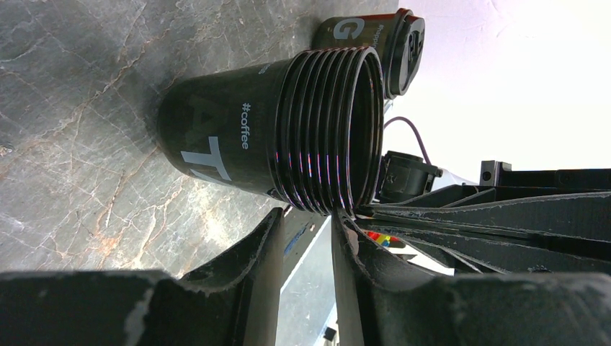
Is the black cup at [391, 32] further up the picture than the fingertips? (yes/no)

Yes

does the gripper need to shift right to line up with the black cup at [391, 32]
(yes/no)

Yes

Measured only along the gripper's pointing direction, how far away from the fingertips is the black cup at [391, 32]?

20.2 cm

